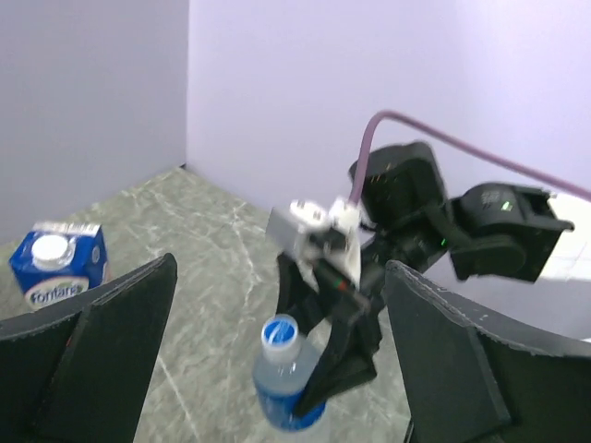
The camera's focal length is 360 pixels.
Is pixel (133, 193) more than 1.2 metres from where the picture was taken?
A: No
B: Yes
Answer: A
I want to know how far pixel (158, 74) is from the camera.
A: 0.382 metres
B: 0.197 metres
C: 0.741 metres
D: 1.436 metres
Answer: C
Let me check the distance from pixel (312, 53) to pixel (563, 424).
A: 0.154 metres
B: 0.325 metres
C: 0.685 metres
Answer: C
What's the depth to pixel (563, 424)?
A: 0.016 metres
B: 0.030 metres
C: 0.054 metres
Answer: C
